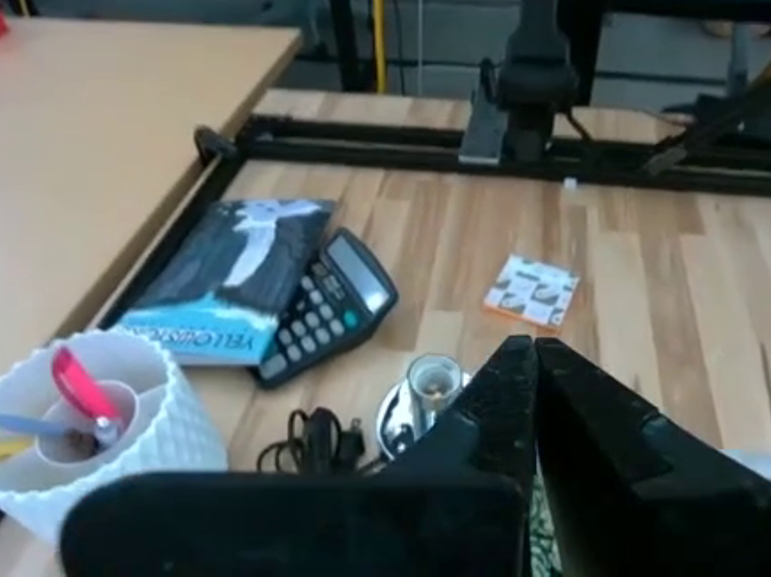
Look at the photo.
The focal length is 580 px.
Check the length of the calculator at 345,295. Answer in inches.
5.5
